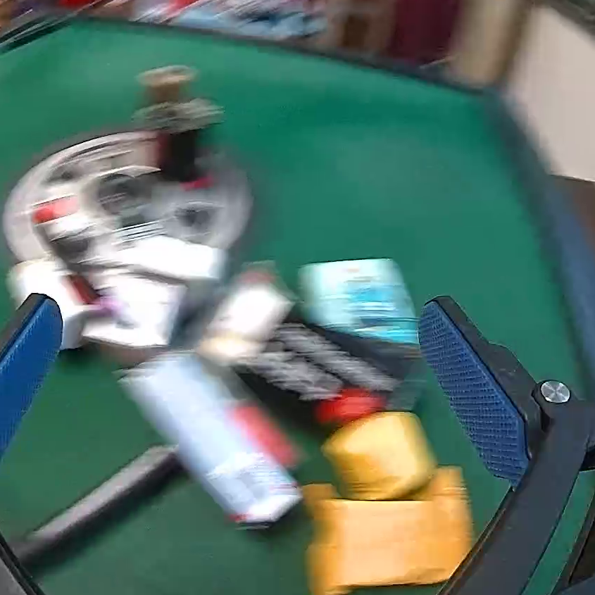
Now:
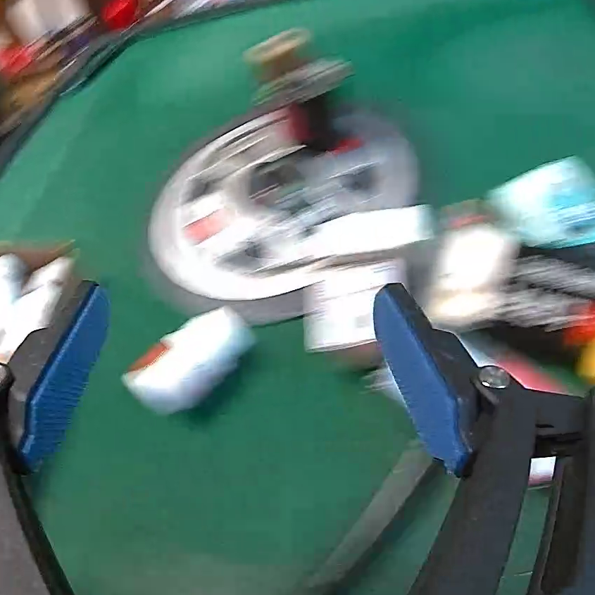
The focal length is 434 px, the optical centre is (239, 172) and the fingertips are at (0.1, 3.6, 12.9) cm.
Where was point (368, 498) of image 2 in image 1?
[101, 480]
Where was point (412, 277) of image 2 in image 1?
[199, 308]
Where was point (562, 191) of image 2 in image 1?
[366, 285]
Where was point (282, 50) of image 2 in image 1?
[171, 80]
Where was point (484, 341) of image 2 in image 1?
[236, 384]
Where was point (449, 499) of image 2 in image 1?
[166, 507]
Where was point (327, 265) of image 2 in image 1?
[129, 273]
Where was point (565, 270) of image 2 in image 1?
[328, 349]
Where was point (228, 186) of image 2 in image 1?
[84, 182]
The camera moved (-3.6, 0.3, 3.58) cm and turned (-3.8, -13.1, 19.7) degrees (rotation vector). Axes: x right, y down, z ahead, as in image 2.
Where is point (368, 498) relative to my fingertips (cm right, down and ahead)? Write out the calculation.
Match in image 1: (101, 480)
Lens distortion: too large to triangulate
Estimated depth ≈ 15.2 cm
Right of the camera ≈ 6.0 cm
Down from the camera ≈ 15.1 cm
From the fingertips = (right, down, depth) - fingertips = (6.0, 15.1, 15.2) - (0.1, 3.6, 12.9) = (5.9, 11.5, 2.3) cm
Between the fingers? no
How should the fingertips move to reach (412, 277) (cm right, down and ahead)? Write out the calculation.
Match in image 1: (199, 308)
Lens distortion: too large to triangulate
Estimated depth ≈ 21.1 cm
Right of the camera ≈ 9.1 cm
Down from the camera ≈ 5.5 cm
From the fingertips = (right, down, depth) - fingertips = (9.1, 5.5, 21.1) - (0.1, 3.6, 12.9) = (9.0, 1.9, 8.2) cm
Between the fingers? no
